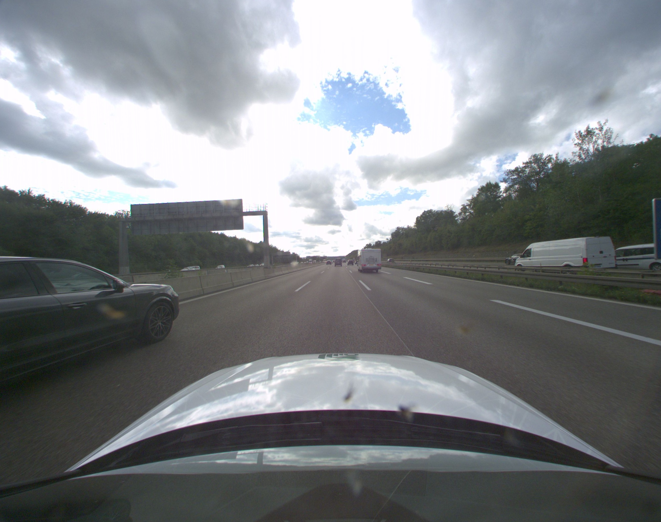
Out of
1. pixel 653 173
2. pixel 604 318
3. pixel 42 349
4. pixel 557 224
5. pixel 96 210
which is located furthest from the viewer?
pixel 96 210

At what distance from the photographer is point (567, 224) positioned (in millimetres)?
31857

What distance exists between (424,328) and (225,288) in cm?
1216

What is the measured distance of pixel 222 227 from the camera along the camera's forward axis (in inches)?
1280

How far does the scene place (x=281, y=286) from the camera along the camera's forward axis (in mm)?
14754

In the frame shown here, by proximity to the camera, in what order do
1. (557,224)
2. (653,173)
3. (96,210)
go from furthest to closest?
(96,210), (557,224), (653,173)

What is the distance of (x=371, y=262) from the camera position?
27.2 m

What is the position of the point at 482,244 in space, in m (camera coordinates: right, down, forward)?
(30.53, -3.14, 51.20)

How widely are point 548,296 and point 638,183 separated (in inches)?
1238

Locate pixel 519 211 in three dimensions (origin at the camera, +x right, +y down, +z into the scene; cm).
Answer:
(3210, -821, 4319)

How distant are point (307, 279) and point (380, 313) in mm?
12947

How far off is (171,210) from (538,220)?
52.4 metres

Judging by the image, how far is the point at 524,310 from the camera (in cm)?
683

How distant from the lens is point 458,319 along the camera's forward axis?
19.6 feet

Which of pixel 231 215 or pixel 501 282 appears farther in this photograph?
pixel 231 215

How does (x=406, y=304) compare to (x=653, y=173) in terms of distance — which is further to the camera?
(x=653, y=173)

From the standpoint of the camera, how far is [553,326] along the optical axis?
5274 mm

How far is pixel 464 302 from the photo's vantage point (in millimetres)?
8293

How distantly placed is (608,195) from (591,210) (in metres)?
2.16

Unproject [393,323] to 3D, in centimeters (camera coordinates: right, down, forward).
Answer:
(140, 149, 587)

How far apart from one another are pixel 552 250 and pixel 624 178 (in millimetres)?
22368

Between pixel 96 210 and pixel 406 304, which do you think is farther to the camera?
pixel 96 210

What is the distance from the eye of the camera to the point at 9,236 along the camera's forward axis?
38.3m
